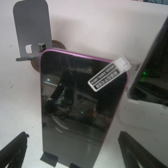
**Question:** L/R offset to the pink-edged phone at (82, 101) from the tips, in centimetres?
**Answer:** right: 0.7

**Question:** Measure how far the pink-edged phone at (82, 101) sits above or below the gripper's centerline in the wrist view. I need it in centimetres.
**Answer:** up: 3.7

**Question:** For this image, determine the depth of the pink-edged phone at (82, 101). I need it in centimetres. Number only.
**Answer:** 8.3

